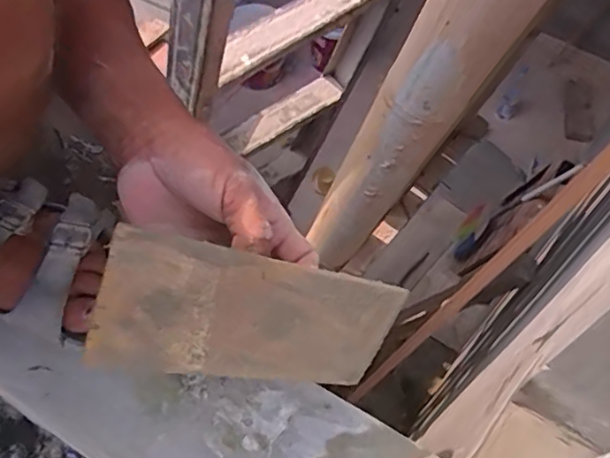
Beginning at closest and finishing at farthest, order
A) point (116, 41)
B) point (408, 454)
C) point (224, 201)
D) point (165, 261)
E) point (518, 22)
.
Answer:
point (165, 261)
point (224, 201)
point (116, 41)
point (408, 454)
point (518, 22)

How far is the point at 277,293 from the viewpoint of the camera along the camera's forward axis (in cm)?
30.1

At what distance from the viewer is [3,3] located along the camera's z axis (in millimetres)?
174

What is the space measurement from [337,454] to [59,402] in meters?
0.219

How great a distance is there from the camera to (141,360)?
30.3 centimetres

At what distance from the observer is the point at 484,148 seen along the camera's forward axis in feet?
8.257

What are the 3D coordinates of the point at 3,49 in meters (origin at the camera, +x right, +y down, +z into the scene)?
(-0.094, -0.056, 0.178)

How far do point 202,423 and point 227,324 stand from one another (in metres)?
0.165

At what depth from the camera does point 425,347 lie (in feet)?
7.021

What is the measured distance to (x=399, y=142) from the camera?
0.624 m

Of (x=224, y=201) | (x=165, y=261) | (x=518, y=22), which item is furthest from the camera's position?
(x=518, y=22)

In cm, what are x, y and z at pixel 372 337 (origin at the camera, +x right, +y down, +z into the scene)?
(4.0, 6.3, 33.4)

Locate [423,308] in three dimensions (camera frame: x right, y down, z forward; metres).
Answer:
(0.299, 0.199, 1.431)

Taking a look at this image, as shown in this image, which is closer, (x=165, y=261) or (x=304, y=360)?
(x=165, y=261)

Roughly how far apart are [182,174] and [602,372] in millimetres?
282

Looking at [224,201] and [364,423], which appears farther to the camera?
[364,423]

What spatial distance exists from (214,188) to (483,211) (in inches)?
87.56

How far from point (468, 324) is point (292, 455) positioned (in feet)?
5.538

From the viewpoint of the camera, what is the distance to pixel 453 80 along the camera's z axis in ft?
1.753

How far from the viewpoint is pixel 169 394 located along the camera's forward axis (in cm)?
44.4

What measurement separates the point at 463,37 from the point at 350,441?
0.350 metres

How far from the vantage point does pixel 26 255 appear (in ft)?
1.502
